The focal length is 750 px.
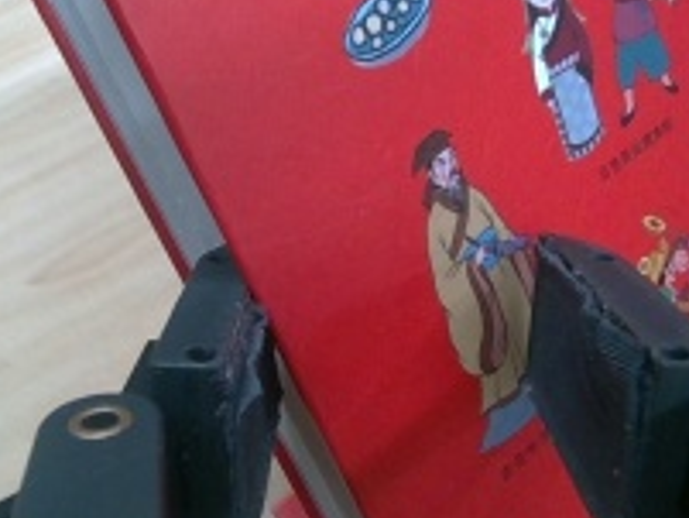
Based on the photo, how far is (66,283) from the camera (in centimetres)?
27.0

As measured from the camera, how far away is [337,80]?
85 mm

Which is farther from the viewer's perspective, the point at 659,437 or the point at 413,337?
the point at 413,337

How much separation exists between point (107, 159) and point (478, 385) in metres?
0.24

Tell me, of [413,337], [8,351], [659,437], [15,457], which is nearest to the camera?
[659,437]

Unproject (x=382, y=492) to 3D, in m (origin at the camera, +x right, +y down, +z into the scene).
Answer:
(0.005, 0.029, 0.092)

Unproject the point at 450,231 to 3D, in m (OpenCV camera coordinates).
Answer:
(0.013, -0.003, 0.094)

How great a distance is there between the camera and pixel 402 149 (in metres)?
0.09

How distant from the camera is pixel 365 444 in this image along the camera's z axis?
0.09 metres

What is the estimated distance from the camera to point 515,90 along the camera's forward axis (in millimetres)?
98

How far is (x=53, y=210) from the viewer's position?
0.946 ft

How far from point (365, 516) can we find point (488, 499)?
0.061 ft

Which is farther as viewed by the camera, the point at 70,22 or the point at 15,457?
the point at 15,457

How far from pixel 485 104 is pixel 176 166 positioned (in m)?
0.04

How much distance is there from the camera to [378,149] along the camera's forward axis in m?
0.09

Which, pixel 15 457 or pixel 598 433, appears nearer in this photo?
pixel 598 433

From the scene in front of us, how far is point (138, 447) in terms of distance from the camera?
61 mm

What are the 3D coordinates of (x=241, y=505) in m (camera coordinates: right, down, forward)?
(-0.010, 0.024, 0.073)

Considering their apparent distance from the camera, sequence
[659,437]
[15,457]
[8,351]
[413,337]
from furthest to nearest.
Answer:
[8,351]
[15,457]
[413,337]
[659,437]

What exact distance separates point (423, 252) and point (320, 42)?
0.091 ft

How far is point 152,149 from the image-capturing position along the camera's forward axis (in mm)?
84
